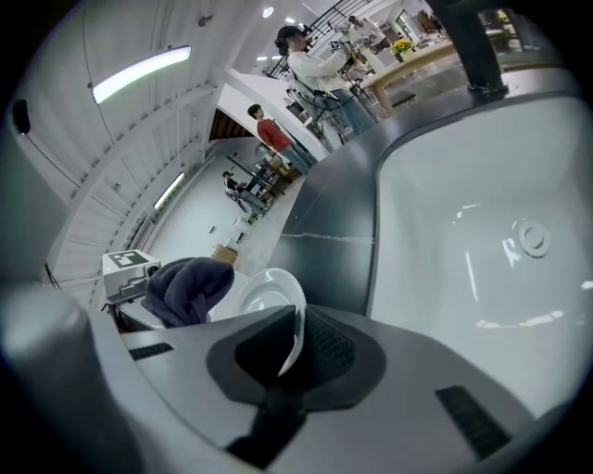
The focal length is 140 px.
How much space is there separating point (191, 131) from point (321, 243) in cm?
439.1

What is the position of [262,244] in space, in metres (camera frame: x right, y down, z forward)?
(-0.735, 0.163, 2.851)

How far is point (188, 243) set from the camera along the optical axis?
3.680 meters

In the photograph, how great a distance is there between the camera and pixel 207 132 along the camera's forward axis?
280.6 cm

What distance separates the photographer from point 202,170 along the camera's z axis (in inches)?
152.24

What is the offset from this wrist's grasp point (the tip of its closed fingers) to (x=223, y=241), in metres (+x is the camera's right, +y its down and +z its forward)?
(-2.433, 0.082, 4.172)

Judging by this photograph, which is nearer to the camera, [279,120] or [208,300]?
[208,300]

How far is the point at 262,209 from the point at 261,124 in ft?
7.619

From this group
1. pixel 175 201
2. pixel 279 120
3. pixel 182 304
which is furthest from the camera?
pixel 175 201

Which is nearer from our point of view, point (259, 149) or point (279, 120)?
point (279, 120)

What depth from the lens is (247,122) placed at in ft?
8.691

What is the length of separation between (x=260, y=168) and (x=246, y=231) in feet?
6.998

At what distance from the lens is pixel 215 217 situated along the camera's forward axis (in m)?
4.218

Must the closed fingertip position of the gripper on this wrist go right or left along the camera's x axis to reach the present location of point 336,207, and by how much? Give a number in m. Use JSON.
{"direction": "right", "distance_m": 0.061}

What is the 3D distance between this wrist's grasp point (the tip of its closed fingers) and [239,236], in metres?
4.903

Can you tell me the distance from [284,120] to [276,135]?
0.487m

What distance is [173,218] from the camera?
3.461 metres

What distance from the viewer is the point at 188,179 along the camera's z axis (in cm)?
358.3

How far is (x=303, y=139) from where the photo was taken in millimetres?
2432

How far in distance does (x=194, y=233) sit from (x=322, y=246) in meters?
4.902

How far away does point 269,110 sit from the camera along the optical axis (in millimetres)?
2064

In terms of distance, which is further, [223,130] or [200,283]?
[223,130]

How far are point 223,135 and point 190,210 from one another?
102.76 inches

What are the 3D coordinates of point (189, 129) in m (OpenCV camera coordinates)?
(-2.578, -2.570, 2.316)

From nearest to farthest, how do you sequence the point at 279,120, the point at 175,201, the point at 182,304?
the point at 182,304 → the point at 279,120 → the point at 175,201

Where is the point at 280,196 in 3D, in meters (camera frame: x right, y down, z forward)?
(-0.476, -1.086, 3.652)
